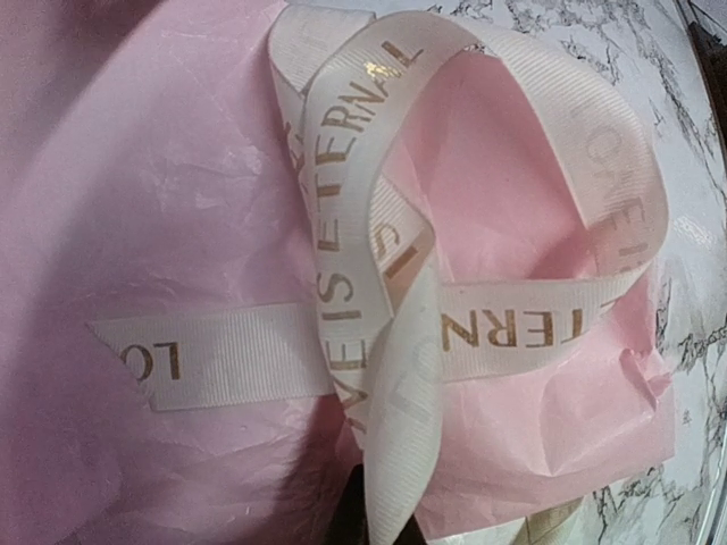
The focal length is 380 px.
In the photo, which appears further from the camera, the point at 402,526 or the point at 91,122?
the point at 91,122

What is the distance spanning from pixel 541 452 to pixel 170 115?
0.15 meters

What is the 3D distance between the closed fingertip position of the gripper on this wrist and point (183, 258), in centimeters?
7.8

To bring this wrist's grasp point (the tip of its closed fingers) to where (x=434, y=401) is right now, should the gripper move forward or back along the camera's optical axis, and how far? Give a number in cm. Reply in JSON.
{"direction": "back", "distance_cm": 2.2}

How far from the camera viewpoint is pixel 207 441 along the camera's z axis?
0.08 metres

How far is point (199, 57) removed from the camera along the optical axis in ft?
0.37

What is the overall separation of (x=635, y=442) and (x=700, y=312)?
0.292 ft

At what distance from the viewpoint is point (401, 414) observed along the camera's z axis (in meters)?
0.07

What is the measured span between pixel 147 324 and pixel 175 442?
31mm

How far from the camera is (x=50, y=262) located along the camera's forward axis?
0.08m

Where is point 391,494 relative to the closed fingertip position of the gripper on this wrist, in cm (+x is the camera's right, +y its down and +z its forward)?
(0.3, -1.3, -2.8)

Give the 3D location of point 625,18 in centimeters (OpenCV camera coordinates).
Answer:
(20.6, -21.1, 21.2)

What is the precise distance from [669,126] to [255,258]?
0.24 m

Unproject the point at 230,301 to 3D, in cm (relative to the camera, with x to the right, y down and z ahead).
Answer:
(-3.6, 0.5, 9.4)

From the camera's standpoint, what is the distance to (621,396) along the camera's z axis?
9.7 centimetres

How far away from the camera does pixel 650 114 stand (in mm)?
172

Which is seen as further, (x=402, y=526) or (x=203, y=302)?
(x=203, y=302)

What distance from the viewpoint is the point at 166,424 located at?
0.269 ft

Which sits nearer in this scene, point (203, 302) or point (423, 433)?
point (423, 433)

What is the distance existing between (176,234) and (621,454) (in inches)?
5.82

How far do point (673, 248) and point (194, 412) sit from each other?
0.664 feet

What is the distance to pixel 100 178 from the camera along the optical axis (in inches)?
3.68

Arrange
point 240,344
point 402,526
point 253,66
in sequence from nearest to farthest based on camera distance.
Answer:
point 402,526
point 240,344
point 253,66

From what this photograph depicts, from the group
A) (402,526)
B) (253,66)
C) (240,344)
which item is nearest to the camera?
(402,526)

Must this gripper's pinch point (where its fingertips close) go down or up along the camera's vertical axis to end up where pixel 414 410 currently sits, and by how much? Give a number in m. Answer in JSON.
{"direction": "up", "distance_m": 0.029}

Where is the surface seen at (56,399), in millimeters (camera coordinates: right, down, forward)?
(-85, 32, 76)

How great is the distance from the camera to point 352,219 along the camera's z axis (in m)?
0.08
